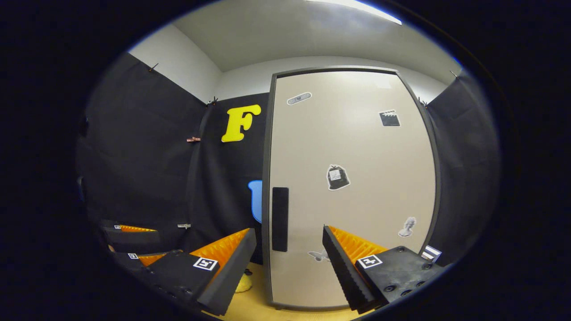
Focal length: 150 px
1. the depth at the point at (186, 150) (cm)? Just the number.
79.6
2. Less than 70 cm from the camera: is that where the point at (257, 62) is? (yes/no)
no
3. Is the point at (287, 82) nearer to the camera than the point at (338, 133), or the other way round?
point at (338, 133)
4. closer one? the point at (312, 228) / the point at (297, 104)
point at (312, 228)
5. I'd like the distance from the camera to the point at (295, 211). Give it in cm. Just the number.
26.3
